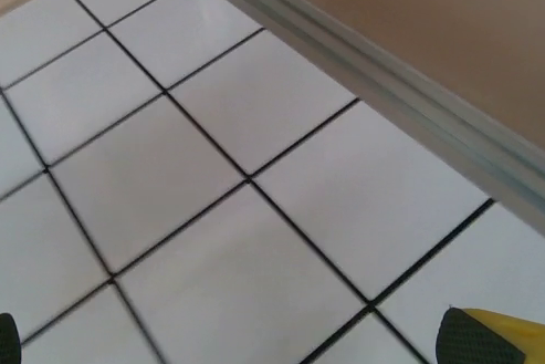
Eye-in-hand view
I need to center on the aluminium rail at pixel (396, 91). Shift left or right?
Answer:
right
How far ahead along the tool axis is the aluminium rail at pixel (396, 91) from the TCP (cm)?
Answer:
21.7
